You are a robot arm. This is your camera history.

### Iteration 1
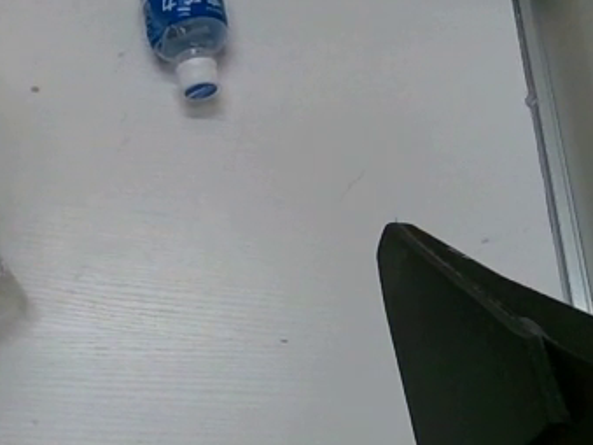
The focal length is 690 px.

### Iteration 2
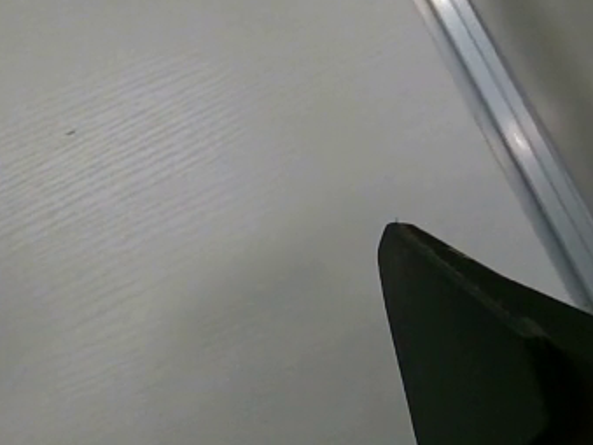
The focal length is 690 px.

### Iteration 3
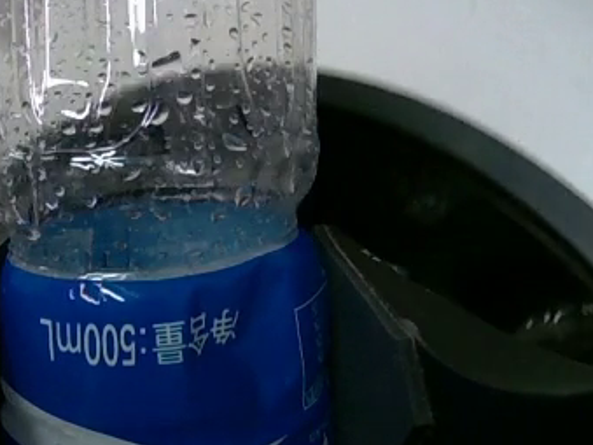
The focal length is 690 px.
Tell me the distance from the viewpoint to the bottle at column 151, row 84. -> 10.2 cm
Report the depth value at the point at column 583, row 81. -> 41.6 cm
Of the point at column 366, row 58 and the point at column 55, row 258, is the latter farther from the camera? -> no
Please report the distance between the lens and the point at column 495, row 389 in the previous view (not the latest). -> 9.9 cm
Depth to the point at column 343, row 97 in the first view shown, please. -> 54.0 cm
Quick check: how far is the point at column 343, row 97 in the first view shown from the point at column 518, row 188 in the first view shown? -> 14.5 cm
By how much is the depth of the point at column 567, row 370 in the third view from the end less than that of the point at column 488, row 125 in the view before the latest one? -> 28.2 cm
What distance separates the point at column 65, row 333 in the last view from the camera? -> 9.4 cm
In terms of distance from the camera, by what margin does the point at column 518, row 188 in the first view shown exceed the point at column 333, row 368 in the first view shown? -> 7.1 cm
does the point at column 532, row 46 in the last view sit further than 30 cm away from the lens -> yes
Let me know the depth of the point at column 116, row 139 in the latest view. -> 10.2 cm
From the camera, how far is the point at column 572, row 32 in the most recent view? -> 42.7 cm
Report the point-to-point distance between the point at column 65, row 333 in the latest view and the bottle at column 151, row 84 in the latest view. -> 3.9 cm
